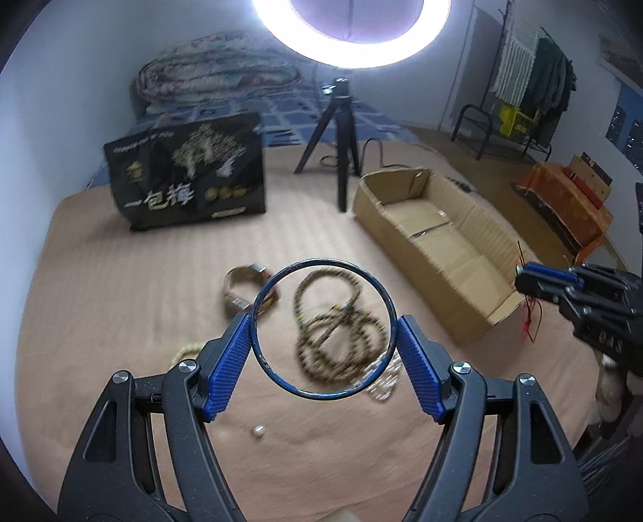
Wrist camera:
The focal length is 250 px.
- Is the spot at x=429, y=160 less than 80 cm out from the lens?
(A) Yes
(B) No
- A
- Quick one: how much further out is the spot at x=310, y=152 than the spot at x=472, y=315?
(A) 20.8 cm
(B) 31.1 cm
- A
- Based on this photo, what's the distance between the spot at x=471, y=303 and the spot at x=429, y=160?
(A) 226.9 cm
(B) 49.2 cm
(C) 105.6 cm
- B
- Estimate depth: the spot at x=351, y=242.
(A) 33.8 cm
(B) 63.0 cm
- A
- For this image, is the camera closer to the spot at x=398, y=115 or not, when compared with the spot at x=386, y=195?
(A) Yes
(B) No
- B
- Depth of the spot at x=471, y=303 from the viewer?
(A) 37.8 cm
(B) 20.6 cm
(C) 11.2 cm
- B
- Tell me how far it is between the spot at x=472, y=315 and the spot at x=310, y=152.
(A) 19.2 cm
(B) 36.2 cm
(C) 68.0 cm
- B
